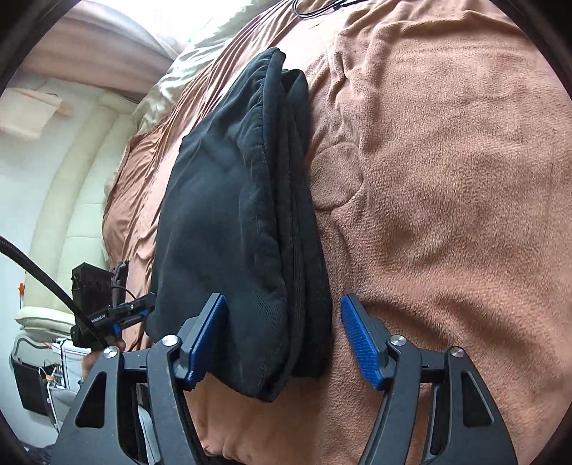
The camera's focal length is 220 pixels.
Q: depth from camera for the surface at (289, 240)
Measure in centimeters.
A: Roughly 13.0 centimeters from the viewpoint.
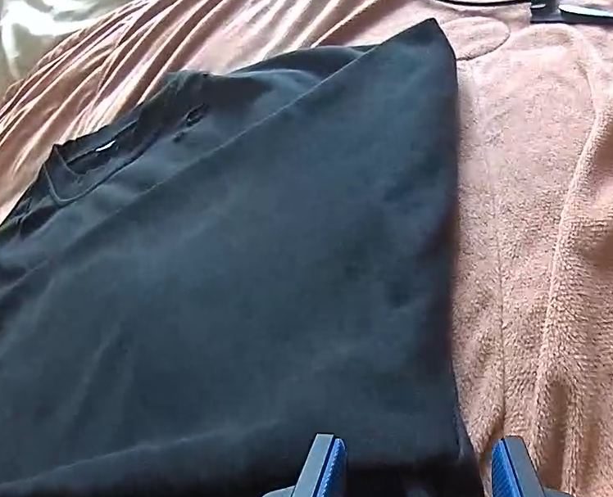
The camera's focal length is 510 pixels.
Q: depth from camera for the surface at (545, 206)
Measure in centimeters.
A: Roughly 22.2 centimeters from the viewpoint.
